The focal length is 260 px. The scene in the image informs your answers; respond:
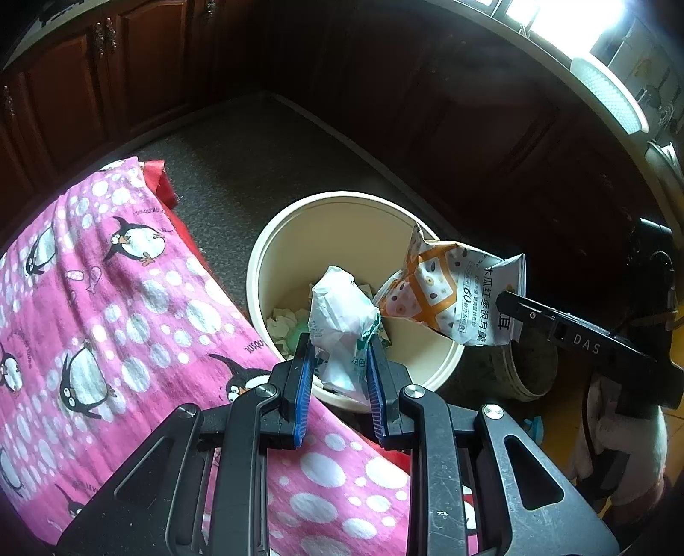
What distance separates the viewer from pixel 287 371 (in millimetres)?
92

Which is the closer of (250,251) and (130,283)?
(130,283)

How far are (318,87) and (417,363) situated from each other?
3.804 ft

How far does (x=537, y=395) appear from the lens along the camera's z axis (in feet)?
1.62

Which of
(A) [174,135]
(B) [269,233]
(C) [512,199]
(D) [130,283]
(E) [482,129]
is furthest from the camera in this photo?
(A) [174,135]

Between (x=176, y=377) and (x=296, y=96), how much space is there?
134.0 cm

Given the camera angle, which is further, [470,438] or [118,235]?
[118,235]

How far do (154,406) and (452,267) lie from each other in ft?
0.75

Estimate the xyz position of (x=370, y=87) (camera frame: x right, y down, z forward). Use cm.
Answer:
(12.2, -72.5, 79.5)

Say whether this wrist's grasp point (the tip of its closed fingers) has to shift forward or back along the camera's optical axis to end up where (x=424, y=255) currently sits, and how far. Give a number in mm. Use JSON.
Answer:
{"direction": "forward", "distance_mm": 65}

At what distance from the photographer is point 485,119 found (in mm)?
602

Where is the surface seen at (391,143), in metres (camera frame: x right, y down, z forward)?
(0.208, -0.533, 0.916)

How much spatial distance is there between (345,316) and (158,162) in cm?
30.3

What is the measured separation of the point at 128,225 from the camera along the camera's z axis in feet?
0.50

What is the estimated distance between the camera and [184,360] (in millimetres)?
129

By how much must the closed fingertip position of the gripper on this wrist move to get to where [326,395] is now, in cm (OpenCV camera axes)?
(-1.1, 6.9, 9.1)

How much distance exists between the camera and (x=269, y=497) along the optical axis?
3.87 inches

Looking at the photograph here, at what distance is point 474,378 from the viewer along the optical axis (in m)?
0.65

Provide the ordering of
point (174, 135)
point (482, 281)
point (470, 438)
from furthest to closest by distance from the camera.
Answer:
point (174, 135)
point (482, 281)
point (470, 438)

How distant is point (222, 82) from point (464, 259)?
1.30 m

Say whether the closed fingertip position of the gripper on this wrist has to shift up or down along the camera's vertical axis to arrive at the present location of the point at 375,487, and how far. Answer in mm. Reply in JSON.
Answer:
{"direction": "down", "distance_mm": 77}

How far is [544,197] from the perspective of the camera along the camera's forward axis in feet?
2.01

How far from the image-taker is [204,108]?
0.93 m

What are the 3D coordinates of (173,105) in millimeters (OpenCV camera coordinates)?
(-718, -762, 790)

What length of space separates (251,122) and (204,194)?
19.63 inches

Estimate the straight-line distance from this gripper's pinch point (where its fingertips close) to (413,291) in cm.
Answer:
8.8

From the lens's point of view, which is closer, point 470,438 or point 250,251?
point 470,438
